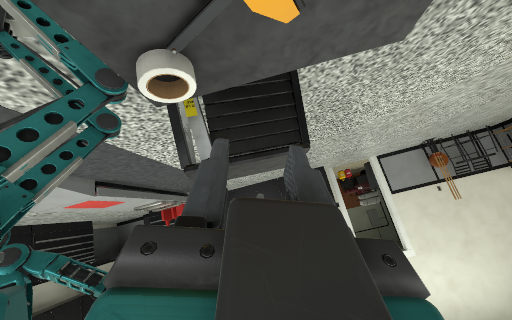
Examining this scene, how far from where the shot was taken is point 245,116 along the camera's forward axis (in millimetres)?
788

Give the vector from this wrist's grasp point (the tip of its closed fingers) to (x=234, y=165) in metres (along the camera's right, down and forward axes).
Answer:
(-0.079, 0.022, 0.583)

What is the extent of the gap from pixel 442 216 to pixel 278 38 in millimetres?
6543

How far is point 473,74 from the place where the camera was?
187.3 centimetres

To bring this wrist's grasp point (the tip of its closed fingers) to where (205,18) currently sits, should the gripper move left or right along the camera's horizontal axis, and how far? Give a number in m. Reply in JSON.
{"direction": "left", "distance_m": 0.073}

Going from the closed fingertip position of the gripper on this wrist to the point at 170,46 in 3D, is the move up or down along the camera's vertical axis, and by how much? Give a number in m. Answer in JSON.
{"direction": "up", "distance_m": 0.176}

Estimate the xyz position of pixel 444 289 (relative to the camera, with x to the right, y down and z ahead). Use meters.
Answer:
(4.230, 2.906, 4.603)

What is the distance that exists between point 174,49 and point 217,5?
96 mm

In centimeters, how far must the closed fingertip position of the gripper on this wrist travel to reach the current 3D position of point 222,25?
27.8

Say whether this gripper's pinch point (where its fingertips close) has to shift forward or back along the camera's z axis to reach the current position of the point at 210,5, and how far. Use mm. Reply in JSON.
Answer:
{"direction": "forward", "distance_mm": 118}

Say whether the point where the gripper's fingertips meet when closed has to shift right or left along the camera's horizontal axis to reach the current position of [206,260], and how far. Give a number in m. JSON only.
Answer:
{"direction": "left", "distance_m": 0.016}

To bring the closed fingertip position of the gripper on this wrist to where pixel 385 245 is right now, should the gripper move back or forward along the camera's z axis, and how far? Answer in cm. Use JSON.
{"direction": "back", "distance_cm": 8.4}

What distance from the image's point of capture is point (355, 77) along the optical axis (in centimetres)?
144.6

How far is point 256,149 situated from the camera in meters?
0.778

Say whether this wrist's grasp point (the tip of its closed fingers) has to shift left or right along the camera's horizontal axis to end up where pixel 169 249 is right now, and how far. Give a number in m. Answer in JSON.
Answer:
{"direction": "left", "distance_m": 0.028}

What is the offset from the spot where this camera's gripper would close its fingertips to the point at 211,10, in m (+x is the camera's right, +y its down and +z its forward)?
(-0.063, -0.204, 0.125)

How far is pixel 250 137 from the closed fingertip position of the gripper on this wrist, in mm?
627

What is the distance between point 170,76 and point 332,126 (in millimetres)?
2204

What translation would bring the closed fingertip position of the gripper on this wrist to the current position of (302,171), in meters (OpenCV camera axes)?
(0.027, 0.009, -0.033)

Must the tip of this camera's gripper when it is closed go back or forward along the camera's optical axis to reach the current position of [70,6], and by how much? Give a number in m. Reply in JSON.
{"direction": "forward", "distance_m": 0.097}
